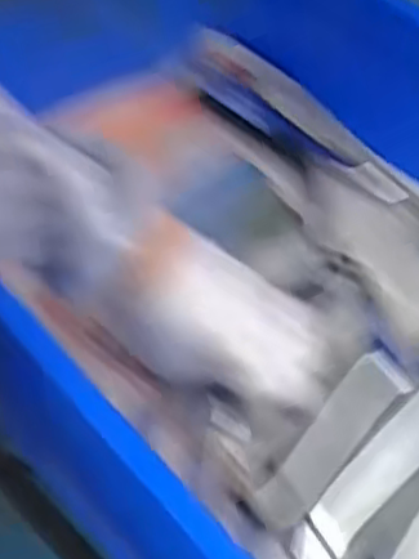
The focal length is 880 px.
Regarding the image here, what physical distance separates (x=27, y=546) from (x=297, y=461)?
62.1 centimetres

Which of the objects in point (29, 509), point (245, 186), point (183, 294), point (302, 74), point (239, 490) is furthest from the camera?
point (29, 509)

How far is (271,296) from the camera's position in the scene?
50.0 centimetres

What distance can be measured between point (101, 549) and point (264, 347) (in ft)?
2.071

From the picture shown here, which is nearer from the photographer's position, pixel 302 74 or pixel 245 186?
pixel 245 186

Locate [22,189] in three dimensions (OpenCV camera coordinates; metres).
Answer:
(-0.086, -0.041, 0.408)

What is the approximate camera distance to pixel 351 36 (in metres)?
0.710

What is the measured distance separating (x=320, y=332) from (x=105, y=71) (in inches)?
13.14

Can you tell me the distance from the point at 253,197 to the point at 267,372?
20.0cm

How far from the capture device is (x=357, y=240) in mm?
658

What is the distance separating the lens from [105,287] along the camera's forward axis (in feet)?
1.510

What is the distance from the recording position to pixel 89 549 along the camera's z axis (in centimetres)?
104.7

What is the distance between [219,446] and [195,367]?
5.8 cm

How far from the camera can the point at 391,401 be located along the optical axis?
0.557 metres

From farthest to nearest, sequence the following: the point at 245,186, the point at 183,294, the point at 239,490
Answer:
the point at 245,186 > the point at 239,490 > the point at 183,294

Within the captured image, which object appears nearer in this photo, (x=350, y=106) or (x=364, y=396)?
(x=364, y=396)

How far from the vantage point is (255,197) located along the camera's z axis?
66.1 cm

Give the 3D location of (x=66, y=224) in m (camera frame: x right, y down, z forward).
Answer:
(-0.069, -0.026, 0.425)

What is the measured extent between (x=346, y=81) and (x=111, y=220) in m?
0.364

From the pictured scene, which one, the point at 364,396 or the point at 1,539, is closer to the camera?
the point at 364,396

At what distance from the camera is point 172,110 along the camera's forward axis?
0.707 m

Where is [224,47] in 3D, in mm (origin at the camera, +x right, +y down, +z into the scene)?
(13, -189, 710)

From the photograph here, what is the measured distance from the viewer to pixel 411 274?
25.24 inches
